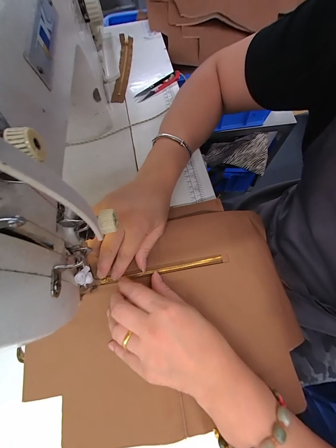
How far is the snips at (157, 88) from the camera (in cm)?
40.1
